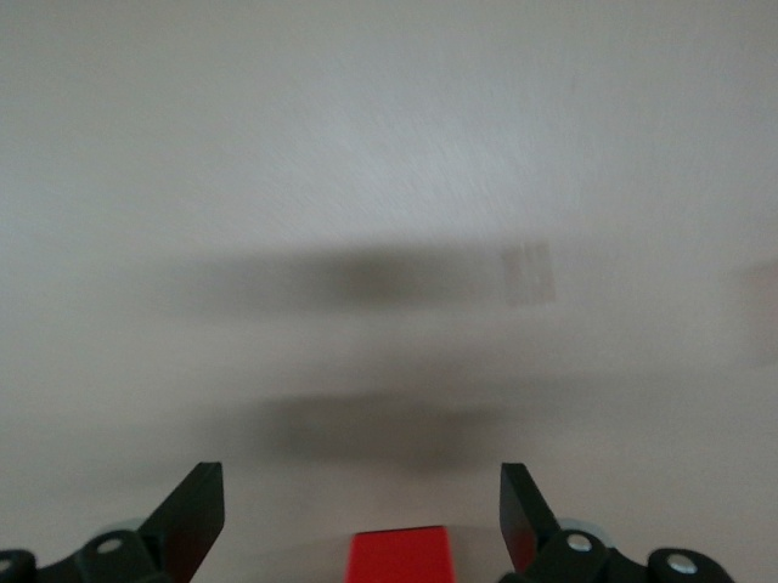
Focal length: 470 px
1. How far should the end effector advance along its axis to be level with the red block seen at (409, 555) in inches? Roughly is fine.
Roughly 2in.
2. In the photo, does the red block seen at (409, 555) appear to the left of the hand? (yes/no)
No
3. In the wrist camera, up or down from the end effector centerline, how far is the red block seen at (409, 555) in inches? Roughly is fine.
Roughly 3in down.
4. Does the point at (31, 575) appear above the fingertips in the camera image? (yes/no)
No.
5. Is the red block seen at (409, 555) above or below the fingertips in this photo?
The red block seen at (409, 555) appears below the fingertips in the photo.
